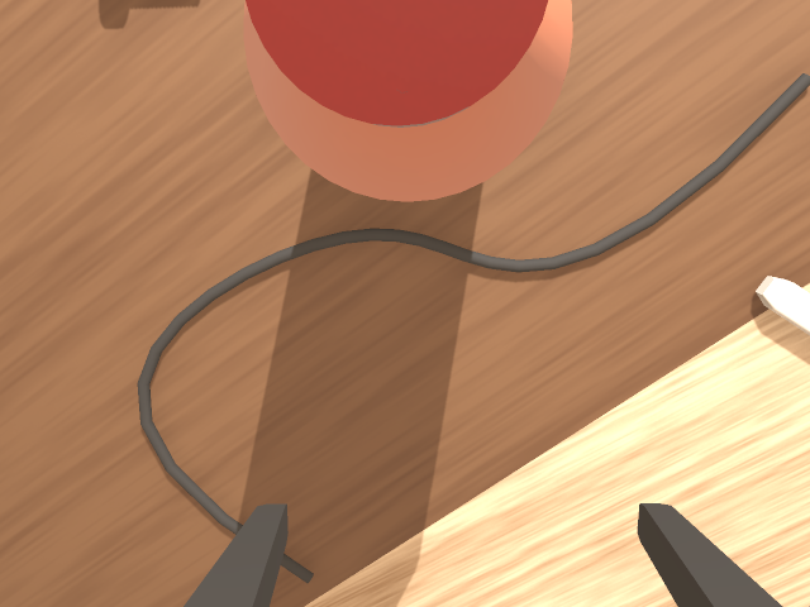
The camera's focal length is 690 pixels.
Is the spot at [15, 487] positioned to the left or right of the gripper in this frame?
From what I can see, left.
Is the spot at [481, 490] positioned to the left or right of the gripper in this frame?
From what I can see, right.
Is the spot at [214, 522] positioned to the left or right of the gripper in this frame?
From what I can see, left.
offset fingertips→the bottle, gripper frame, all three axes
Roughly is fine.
Shift 0.01m left, 0.06m up and 0.03m back.
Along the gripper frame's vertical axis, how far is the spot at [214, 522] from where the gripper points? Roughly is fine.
Offset is 0.08m down.
